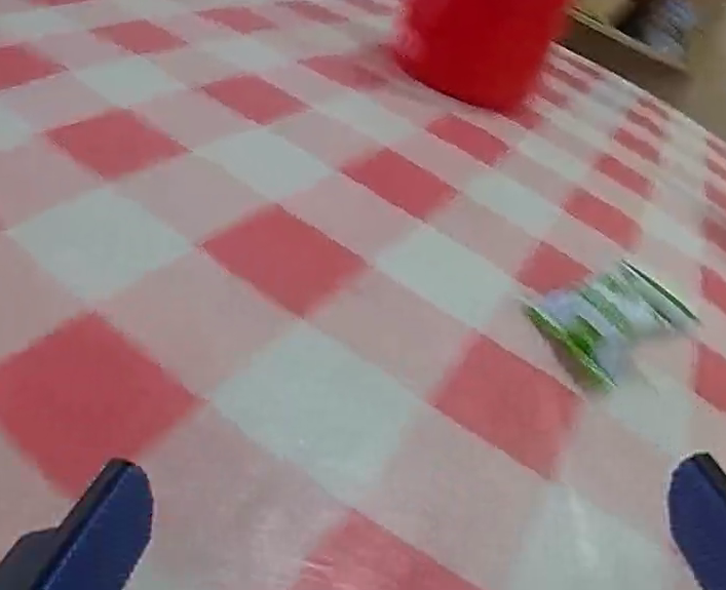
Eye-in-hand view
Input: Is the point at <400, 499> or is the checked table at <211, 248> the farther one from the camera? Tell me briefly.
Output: the checked table at <211, 248>
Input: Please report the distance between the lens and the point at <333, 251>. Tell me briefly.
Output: Estimated at 285mm.
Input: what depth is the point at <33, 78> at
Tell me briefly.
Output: 319mm or so.
